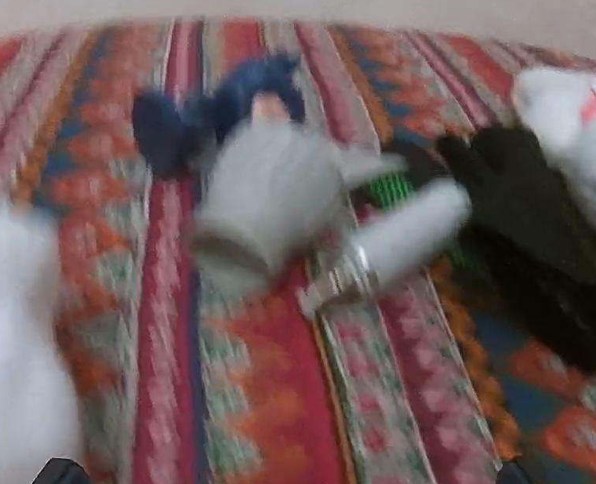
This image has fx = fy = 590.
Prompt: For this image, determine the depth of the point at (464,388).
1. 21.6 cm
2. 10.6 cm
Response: 1.

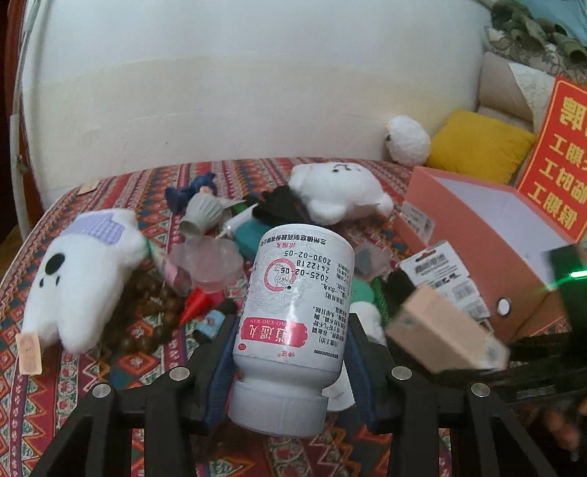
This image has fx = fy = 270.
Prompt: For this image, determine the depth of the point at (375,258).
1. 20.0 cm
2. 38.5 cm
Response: 2.

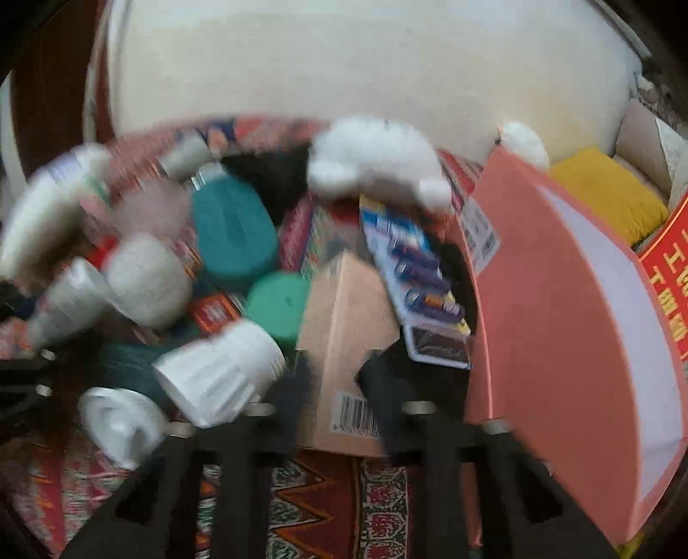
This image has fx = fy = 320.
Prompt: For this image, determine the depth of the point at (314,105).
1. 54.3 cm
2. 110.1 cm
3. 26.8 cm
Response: 1.

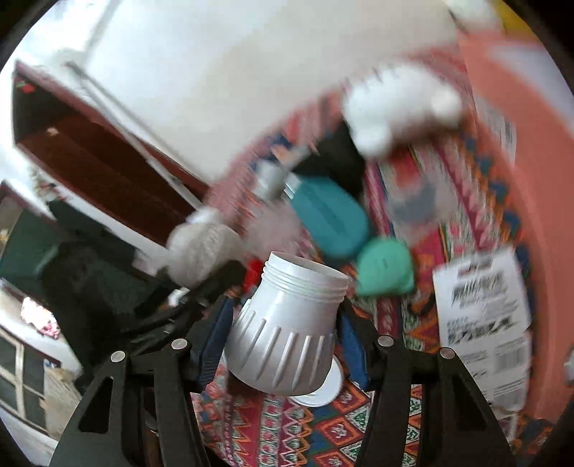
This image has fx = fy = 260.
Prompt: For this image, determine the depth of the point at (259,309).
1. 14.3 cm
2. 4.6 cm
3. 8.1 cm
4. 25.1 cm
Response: 3.

